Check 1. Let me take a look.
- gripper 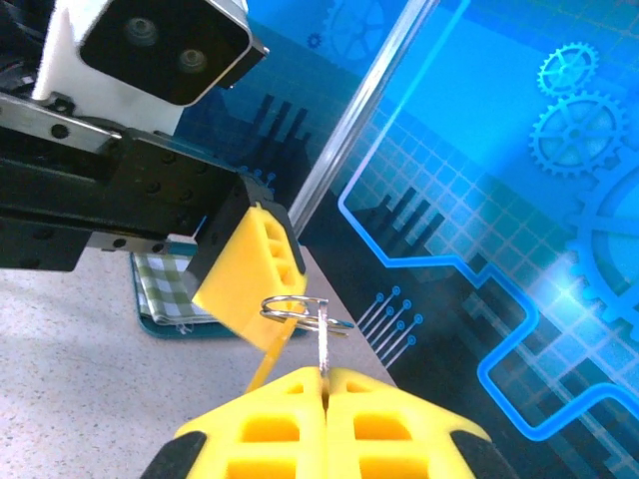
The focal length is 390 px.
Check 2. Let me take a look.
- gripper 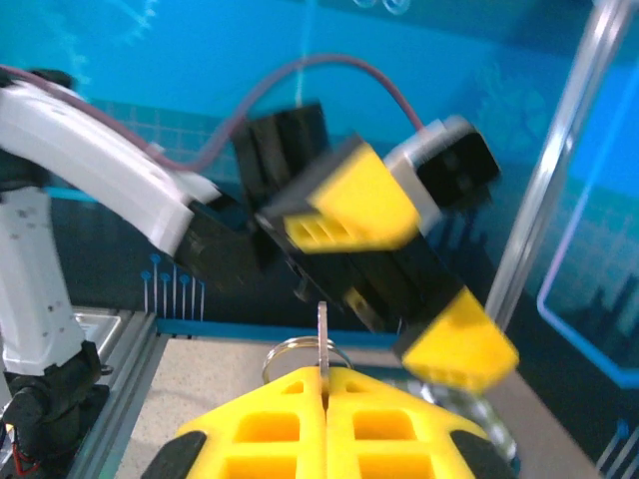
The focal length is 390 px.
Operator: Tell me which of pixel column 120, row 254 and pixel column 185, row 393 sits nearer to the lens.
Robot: pixel column 185, row 393
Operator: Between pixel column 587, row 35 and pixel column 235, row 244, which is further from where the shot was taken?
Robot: pixel column 587, row 35
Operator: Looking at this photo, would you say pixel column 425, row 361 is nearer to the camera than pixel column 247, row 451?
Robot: No.
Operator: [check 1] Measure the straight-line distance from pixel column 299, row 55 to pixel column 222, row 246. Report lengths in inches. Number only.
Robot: 26.4
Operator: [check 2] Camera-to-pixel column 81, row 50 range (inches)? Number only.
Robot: 23.9
